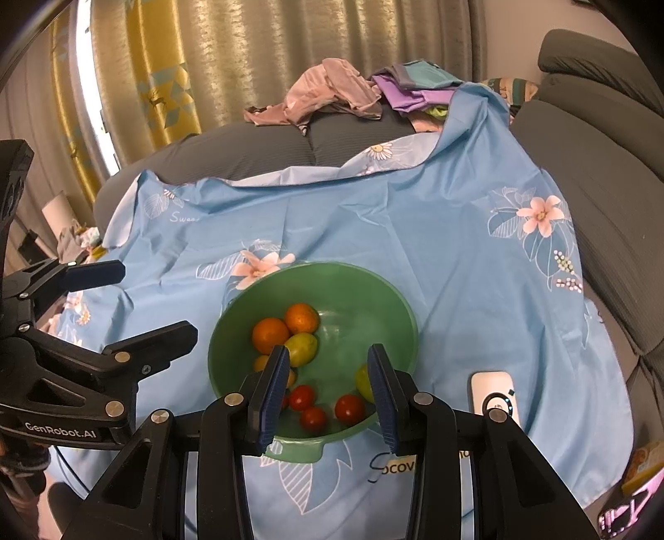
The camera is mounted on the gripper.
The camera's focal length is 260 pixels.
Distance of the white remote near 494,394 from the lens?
21.9 centimetres
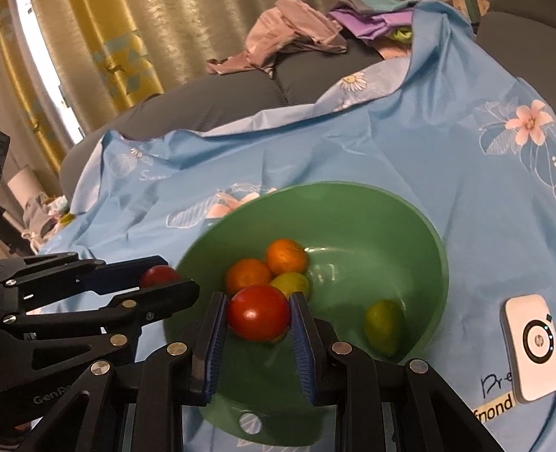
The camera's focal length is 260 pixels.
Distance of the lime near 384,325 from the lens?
16.2 centimetres
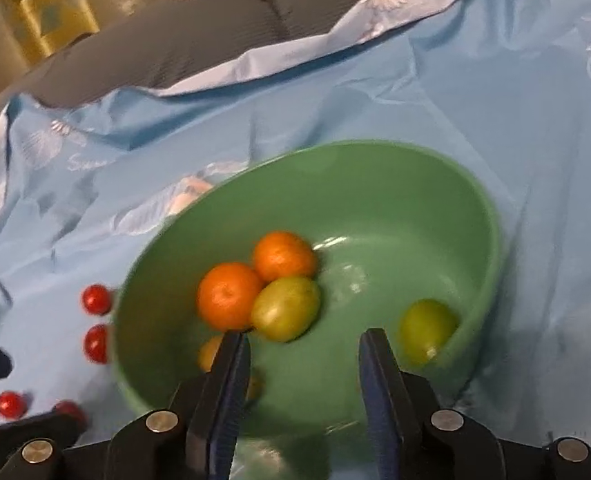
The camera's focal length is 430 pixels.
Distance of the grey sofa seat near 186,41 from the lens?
60.6 centimetres
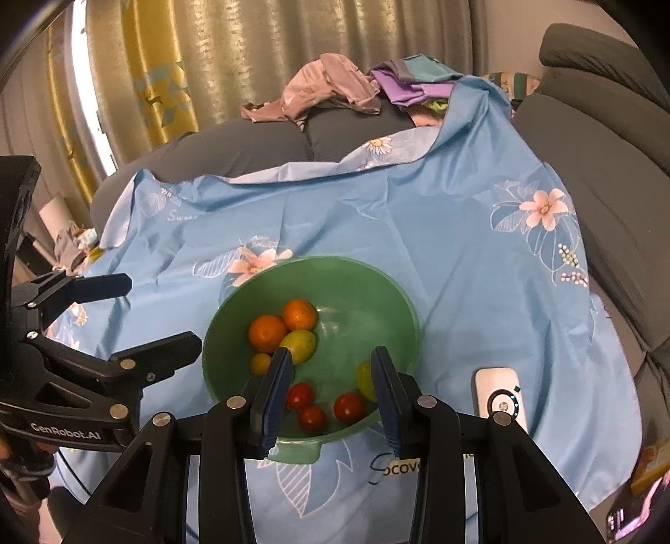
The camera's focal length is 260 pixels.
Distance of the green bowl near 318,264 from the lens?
29.6 centimetres
